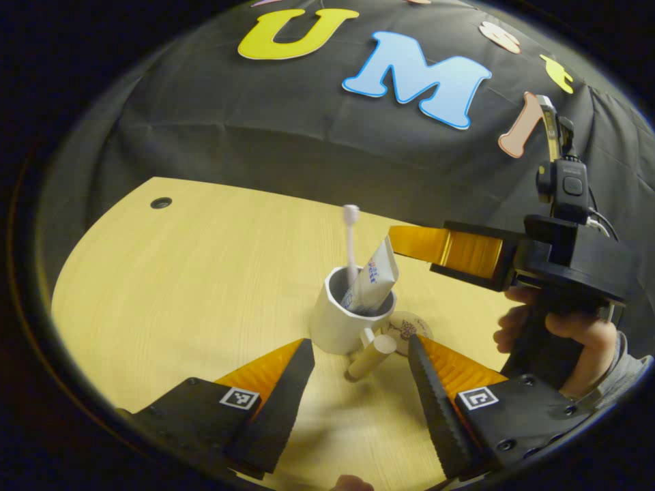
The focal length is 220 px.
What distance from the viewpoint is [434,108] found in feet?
1.404

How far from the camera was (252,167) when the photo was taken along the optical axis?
56.1cm

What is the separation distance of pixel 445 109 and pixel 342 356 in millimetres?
689

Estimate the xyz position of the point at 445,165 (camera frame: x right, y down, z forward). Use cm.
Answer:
(34.3, -28.1, 54.7)

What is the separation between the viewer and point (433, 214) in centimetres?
65.8

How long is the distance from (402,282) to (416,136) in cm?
44.8

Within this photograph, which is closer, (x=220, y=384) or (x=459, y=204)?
(x=220, y=384)

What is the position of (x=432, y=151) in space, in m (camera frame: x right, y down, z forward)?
(0.290, -0.315, 0.525)

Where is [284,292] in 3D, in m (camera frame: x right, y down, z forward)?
(-0.070, 0.084, 0.336)

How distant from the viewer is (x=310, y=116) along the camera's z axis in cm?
47.1

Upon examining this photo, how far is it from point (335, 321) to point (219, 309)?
17.6 centimetres

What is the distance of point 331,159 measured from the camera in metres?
0.550

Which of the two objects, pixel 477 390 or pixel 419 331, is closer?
pixel 477 390

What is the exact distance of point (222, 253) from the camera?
367 millimetres

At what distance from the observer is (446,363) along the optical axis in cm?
9.1

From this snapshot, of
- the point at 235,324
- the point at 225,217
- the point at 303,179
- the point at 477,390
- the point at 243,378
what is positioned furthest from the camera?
the point at 303,179

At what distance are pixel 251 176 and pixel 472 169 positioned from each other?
0.683 metres

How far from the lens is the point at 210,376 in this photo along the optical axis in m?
0.191

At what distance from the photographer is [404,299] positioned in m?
0.394

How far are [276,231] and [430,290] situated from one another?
1.209ft

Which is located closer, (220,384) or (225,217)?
(220,384)

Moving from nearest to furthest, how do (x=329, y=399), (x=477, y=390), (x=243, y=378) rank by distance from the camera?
(x=477, y=390), (x=243, y=378), (x=329, y=399)

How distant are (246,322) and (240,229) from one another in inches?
9.39
